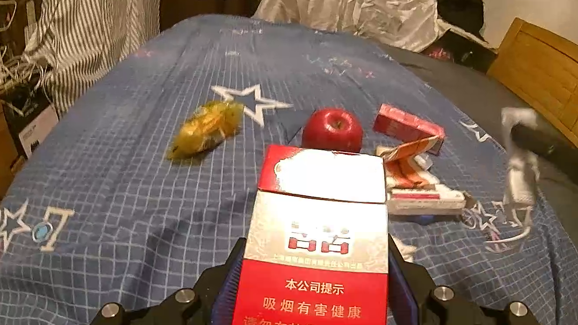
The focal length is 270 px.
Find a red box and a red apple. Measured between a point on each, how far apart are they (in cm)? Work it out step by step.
Red box: at (313, 278), depth ≈ 9.3 cm
Red apple: at (330, 129), depth ≈ 31.9 cm
Gap across the image ≈ 9.9 cm
Depth gap = 31.9 − 9.3 = 22.6 cm
Total distance = √(gap across the image² + depth gap²) = √(9.9² + 22.6²) = 24.7 cm
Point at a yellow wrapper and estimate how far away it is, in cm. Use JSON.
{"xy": [216, 121], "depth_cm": 30.3}
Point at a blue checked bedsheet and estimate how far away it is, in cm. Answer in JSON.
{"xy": [99, 221], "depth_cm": 18.8}
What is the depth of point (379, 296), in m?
0.089
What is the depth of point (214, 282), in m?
0.083
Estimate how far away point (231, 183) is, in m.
0.272
